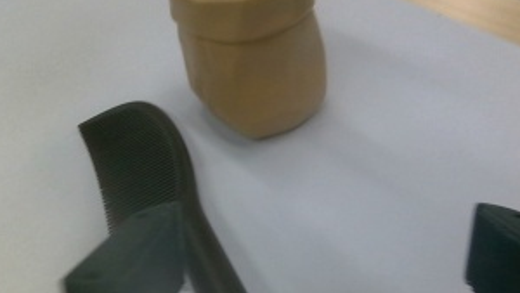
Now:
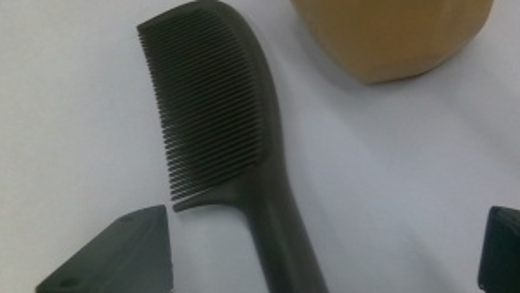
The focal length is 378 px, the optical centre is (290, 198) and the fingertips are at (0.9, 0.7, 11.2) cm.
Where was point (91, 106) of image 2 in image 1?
[38, 185]
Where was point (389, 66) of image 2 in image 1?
[266, 123]
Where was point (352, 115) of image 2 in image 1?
[249, 163]
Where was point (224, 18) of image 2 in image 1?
[147, 111]
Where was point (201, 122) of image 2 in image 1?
[132, 180]
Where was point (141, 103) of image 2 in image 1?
[82, 176]
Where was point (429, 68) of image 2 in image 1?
[296, 123]
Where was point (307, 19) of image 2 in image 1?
[207, 102]
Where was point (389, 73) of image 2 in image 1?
[268, 129]
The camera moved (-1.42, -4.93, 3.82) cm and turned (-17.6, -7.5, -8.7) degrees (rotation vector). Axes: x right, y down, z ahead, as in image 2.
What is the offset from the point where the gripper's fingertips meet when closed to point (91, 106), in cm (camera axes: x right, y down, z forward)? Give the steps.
Match in image 1: (38, 185)
Lens distortion: small
Corrected for the turn = (38, 185) rotated by (17.6, 7.5, 8.7) degrees = (103, 34)
Shift in y = 34 - 106 = -72 px
Pixels from centre = 34 - 198 = -164 px
Depth = (focal length × move down - pixels from centre × move ahead) / shift = (378 × (-4.93) - (-164) × 3.82) / (-72) = (-1863.54 - (-626.48)) / (-72) = -1237.06 / (-72) = 17.2 cm
Right of the camera = (x - centre x) × depth / focal length = (91 - 290) × 17.2 / 378 = -9.1 cm
Down from the camera = (y - centre y) × depth / focal length = (106 - 198) × 17.2 / 378 = -4.2 cm
From the fingertips = (right, down, depth) - fingertips = (-9.1, -4.2, 17.2) - (0.9, 0.7, 11.2) = (-10.0, -4.9, 6.0) cm
Between the fingers? no
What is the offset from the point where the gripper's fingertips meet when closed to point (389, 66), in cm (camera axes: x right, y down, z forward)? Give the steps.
Match in image 1: (266, 123)
Lens distortion: small
Corrected for the turn = (266, 123) rotated by (17.6, 7.5, 8.7) degrees = (339, -9)
Shift in y = -9 - 66 = -75 px
Pixels from centre = -9 - 198 = -207 px
Depth = (focal length × move down - pixels from centre × move ahead) / shift = (378 × (-4.93) - (-207) × 3.82) / (-75) = (-1863.54 - (-790.74)) / (-75) = -1072.8 / (-75) = 14.3 cm
Right of the camera = (x - centre x) × depth / focal length = (389 - 290) × 14.3 / 378 = 3.7 cm
Down from the camera = (y - centre y) × depth / focal length = (66 - 198) × 14.3 / 378 = -5.0 cm
From the fingertips = (right, down, depth) - fingertips = (3.7, -5.0, 14.3) - (0.9, 0.7, 11.2) = (2.8, -5.7, 3.1) cm
Between the fingers? no
